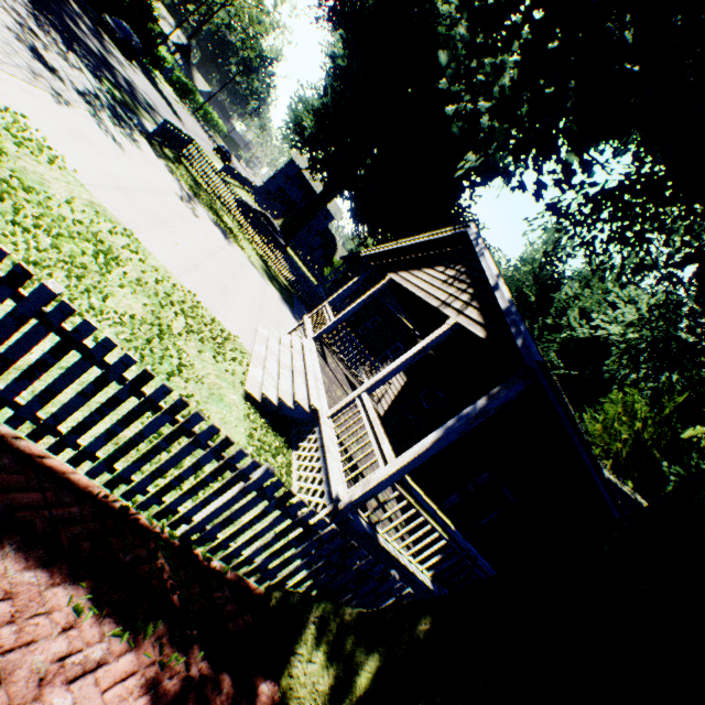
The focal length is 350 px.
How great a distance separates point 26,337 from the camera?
2.81m

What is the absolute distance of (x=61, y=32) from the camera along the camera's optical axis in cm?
1473

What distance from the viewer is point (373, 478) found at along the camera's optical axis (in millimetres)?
5434

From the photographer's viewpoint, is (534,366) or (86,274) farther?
(86,274)

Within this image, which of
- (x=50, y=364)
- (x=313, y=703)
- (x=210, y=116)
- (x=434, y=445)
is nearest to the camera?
(x=50, y=364)

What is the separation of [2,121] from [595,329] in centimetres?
4401

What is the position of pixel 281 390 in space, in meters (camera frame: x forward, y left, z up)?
(7.84, 1.58, -0.84)

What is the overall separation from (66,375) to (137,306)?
3.59 m

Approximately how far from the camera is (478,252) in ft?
25.7

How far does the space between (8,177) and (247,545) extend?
6503 millimetres

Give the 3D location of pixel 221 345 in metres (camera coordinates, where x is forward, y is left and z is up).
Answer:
(8.18, 3.03, 0.17)

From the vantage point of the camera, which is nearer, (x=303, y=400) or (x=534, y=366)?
(x=534, y=366)

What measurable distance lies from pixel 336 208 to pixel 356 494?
57597 millimetres

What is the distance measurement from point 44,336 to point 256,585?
361cm

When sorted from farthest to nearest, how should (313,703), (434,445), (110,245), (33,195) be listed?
(110,245) → (33,195) → (434,445) → (313,703)

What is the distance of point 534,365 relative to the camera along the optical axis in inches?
174

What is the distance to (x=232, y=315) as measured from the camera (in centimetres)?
1020

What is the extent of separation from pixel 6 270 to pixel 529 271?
2237 inches

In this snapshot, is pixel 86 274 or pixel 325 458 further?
pixel 325 458

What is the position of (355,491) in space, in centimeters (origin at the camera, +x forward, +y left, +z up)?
(547, -4, -216)

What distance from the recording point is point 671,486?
14.8 meters

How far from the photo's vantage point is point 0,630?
2277 millimetres

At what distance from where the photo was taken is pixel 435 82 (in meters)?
30.7
